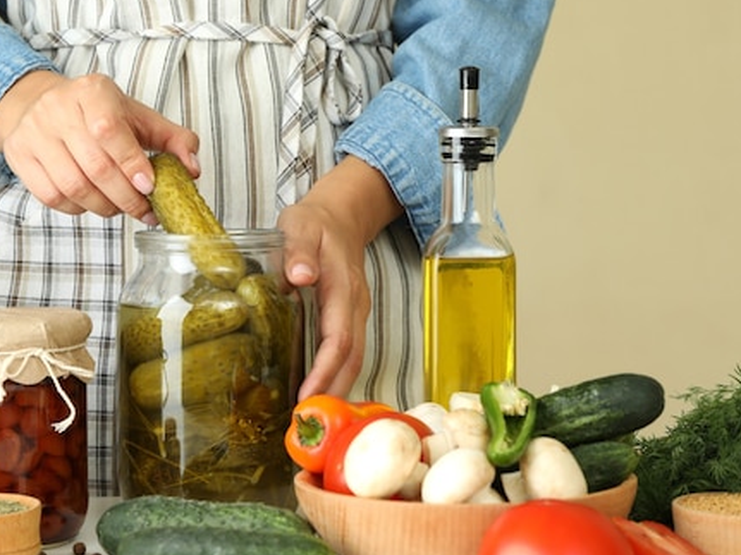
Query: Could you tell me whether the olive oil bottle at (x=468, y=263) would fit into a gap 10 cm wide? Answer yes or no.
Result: yes
